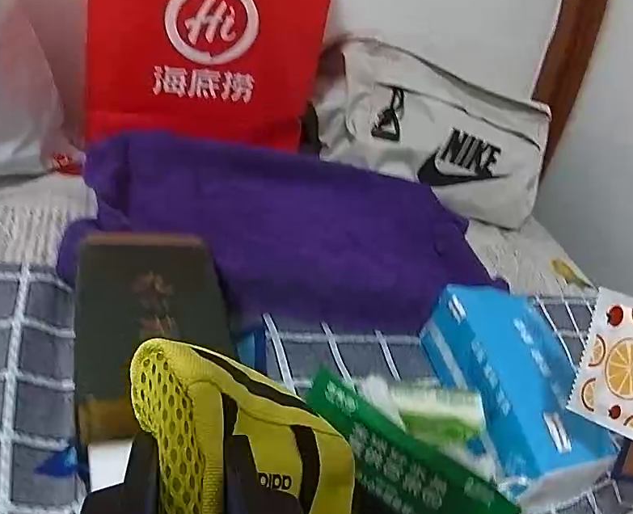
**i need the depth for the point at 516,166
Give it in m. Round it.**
0.60 meters

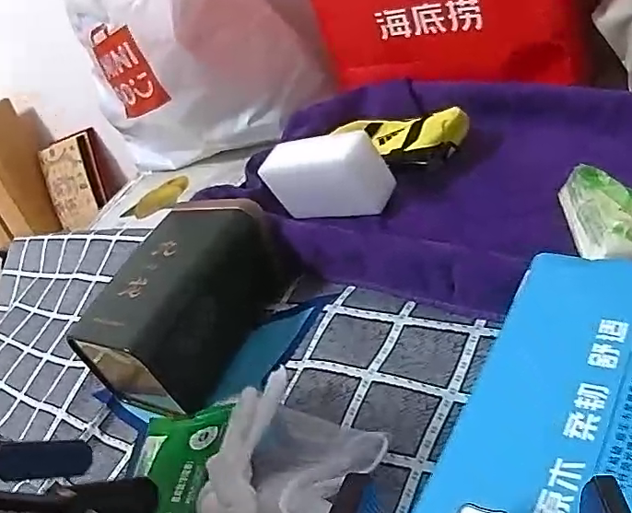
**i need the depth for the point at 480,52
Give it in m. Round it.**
0.43 meters

